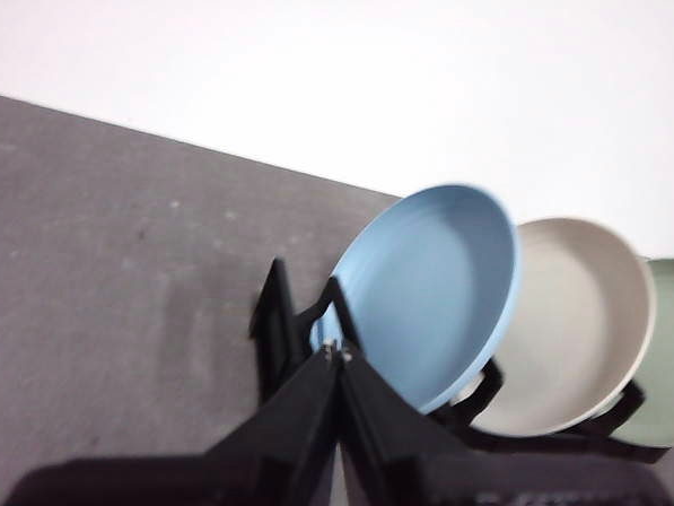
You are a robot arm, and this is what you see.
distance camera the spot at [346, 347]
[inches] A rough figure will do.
5in
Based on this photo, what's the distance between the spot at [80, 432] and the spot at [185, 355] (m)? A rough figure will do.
0.10m
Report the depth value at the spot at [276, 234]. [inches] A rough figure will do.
24in
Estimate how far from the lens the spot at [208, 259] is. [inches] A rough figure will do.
21in
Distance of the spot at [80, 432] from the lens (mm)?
318mm
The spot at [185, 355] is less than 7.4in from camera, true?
no
